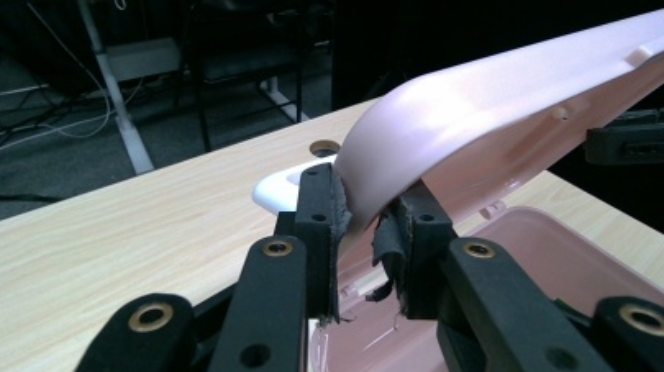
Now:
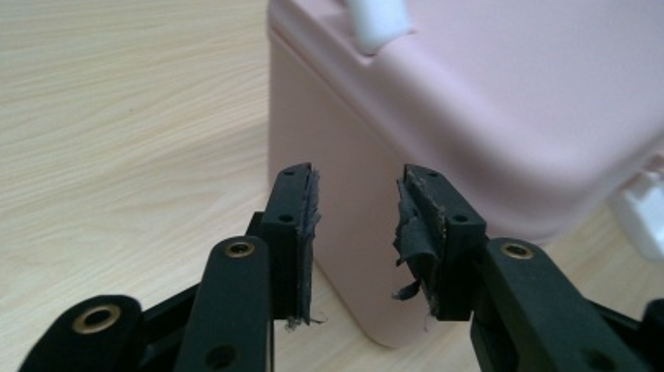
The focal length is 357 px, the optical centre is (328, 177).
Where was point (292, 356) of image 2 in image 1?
out of view
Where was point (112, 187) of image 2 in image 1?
out of view
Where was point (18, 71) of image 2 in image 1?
[88, 290]
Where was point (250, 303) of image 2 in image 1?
on the gripper
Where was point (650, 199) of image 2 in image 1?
out of view
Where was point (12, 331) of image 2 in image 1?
out of view
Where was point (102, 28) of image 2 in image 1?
[155, 224]
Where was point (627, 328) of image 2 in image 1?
on the gripper
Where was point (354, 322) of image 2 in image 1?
out of view
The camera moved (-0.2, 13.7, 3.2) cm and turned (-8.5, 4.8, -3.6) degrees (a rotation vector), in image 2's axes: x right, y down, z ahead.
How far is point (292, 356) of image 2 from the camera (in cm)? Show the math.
Match in image 1: out of view, so can't triangulate
Depth by eye ≈ 19.1 cm
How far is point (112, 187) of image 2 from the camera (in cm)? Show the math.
Match in image 1: out of view, so can't triangulate
Depth by eye ≈ 24.4 cm
